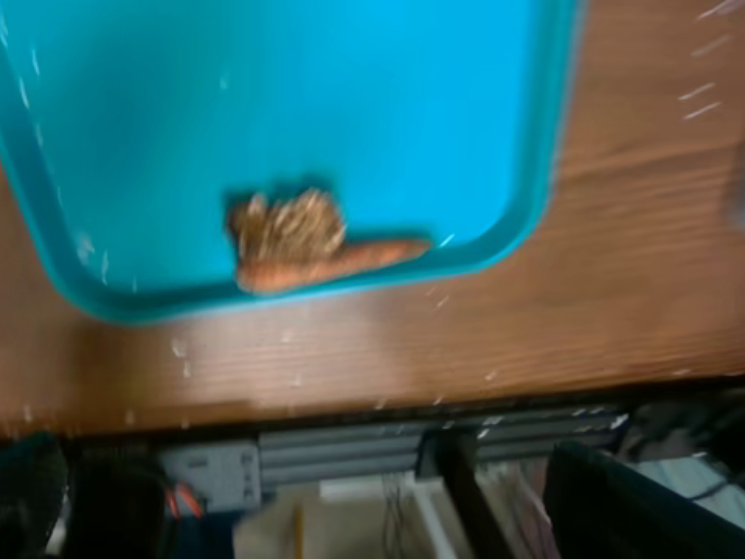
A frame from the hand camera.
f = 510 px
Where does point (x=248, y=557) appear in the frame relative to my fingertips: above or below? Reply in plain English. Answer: Point (x=248, y=557) appears below the fingertips in the frame.
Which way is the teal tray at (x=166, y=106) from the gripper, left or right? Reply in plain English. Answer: To bring the tool in line with the teal tray at (x=166, y=106), nudge it left.
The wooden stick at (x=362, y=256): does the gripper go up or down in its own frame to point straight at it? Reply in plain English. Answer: For pointing at the wooden stick at (x=362, y=256), the required vertical shift in the gripper's frame is down.
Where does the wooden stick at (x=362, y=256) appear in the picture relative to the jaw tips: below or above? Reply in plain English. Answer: In the picture, the wooden stick at (x=362, y=256) is above the jaw tips.
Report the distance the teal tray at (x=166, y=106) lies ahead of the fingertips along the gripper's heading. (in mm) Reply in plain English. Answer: Only counting the approach direction, the teal tray at (x=166, y=106) is forward of the fingertip plane by 212 mm.
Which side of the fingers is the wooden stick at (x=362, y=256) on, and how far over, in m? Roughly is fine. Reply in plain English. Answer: I need to move sideways to line up with the wooden stick at (x=362, y=256), and the move is 0.03 m right.
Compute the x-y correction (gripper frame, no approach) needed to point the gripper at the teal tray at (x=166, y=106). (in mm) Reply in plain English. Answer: The in-plane displacement from the gripper axis to the teal tray at (x=166, y=106) amounts to 75 mm left and 38 mm up.
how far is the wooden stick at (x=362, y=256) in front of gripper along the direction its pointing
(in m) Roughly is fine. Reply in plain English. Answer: The approach-axis offset between the TCP and the wooden stick at (x=362, y=256) is 0.22 m.
